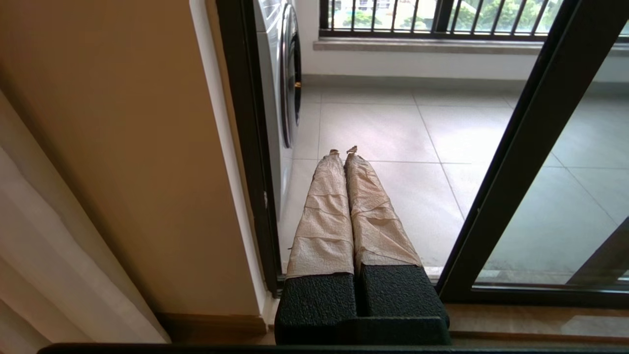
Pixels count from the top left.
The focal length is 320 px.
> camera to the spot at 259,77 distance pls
42.9cm
